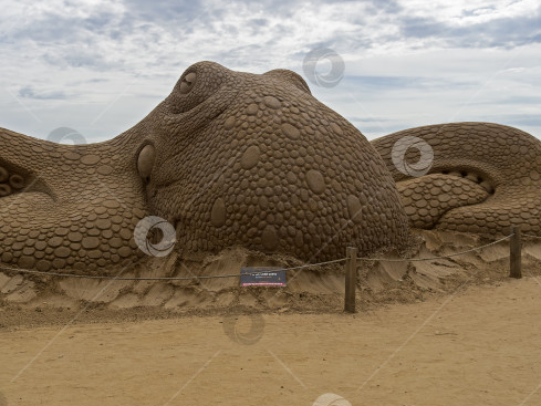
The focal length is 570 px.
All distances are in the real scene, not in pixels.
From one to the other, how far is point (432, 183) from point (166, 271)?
4.56m

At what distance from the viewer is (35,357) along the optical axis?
4.46 m

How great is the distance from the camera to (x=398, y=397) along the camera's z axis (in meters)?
3.73

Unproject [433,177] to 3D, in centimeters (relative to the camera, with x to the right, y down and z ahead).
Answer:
(252, -41, 912)

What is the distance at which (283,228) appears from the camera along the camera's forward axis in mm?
6213

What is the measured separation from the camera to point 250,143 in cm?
643

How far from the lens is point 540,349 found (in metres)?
4.79

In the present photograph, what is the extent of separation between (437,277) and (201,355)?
148 inches

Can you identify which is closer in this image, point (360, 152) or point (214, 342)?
point (214, 342)

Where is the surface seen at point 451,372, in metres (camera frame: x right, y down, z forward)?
(1.27, 1.19, 4.23)

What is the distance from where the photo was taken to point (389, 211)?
718cm

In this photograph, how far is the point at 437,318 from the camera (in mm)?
5742

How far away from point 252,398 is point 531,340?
2.66 m

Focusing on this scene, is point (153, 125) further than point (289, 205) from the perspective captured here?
Yes

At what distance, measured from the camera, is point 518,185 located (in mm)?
9081

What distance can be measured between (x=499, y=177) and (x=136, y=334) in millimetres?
6475

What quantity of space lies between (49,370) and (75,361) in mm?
262

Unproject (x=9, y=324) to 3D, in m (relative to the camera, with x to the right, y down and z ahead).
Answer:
(-2.61, 1.22, 5.52)

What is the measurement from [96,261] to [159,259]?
2.45ft

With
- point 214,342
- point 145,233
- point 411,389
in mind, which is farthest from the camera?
point 145,233

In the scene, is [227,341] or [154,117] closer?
[227,341]

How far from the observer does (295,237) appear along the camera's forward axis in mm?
6251

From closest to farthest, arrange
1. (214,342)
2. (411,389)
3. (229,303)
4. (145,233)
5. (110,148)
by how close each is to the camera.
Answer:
1. (411,389)
2. (214,342)
3. (229,303)
4. (145,233)
5. (110,148)
